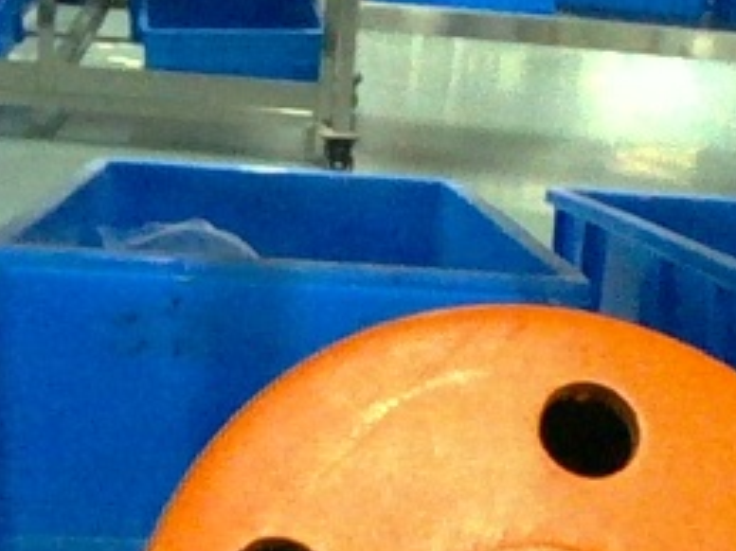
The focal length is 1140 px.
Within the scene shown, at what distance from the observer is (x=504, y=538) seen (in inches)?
2.63

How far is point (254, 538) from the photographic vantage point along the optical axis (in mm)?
68

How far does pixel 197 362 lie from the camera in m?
0.615

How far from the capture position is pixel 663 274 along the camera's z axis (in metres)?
0.825

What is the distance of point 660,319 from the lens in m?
0.832

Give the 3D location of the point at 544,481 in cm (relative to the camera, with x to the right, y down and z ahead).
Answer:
(1.0, 1.2, 6.8)

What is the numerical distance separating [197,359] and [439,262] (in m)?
0.463

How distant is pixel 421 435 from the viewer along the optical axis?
68mm

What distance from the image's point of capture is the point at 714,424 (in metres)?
0.069

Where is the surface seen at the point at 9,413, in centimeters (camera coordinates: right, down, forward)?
(-19.5, 7.6, 60.9)

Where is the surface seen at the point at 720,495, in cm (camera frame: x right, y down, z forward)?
(2.1, 1.3, 6.8)

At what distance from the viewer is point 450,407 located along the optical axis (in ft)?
0.225

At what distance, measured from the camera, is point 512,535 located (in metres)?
0.067
